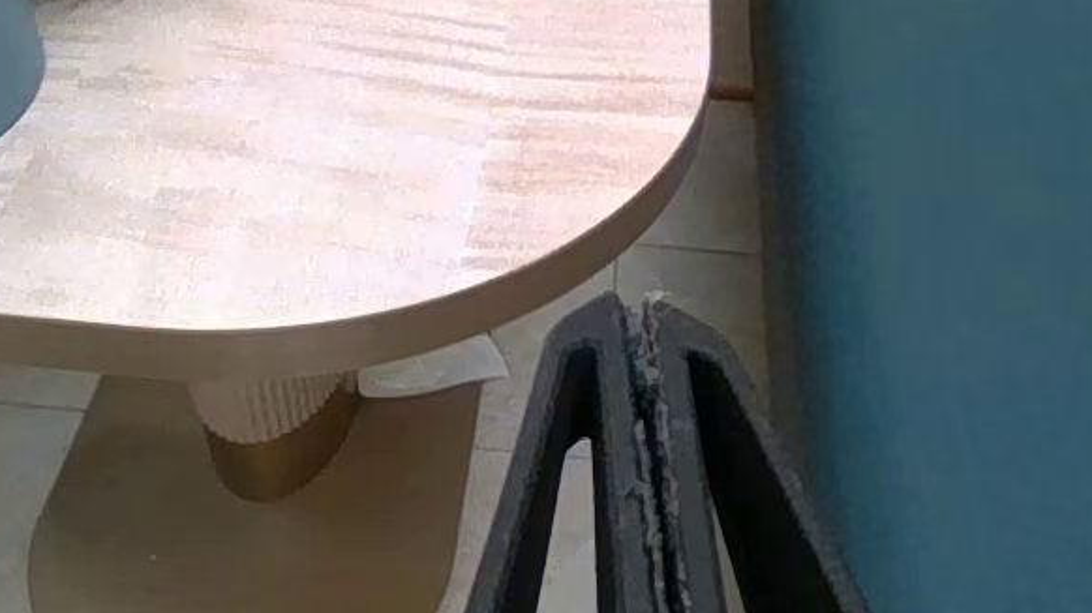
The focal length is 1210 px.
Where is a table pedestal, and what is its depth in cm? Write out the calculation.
Location: (244, 537)
Edge pixels: (33, 538), (451, 567)
Apparent size = √((451 − 33)² + (567 − 538)²) = 419 px
True size ≈ 38.6 cm
Distance = focal length × true size / apparent size = 1210 × 38.6 / 419 = 111.5 cm
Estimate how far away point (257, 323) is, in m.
0.31
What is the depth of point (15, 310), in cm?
31.0
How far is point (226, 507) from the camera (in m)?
1.12
